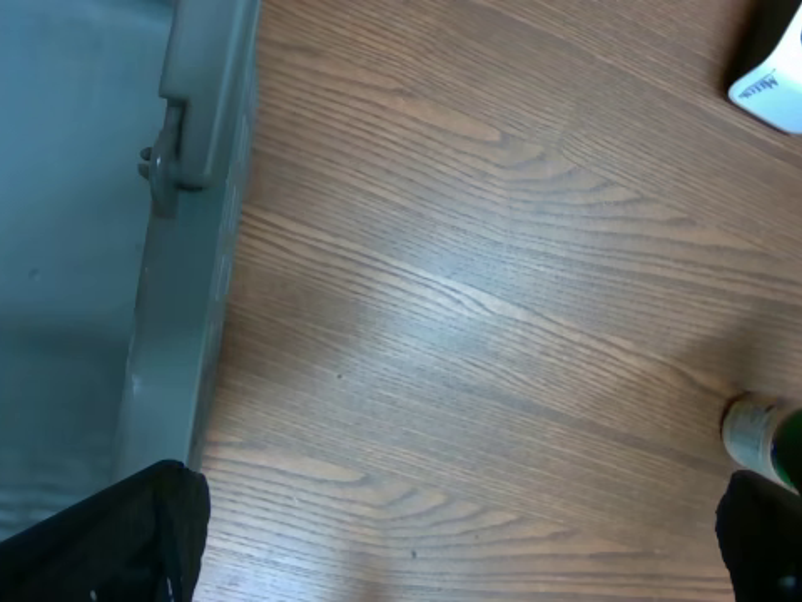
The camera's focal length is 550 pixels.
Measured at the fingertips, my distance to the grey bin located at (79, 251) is 37.1 centimeters.
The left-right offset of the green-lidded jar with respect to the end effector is 24.4 centimeters to the right.
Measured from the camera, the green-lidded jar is 42.4 centimeters away.
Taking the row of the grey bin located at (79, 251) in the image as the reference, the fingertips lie below it.
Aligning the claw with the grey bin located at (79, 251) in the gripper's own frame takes 25.3 centimeters to the left and 5.5 centimeters down.
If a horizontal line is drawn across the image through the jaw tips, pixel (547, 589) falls below it.
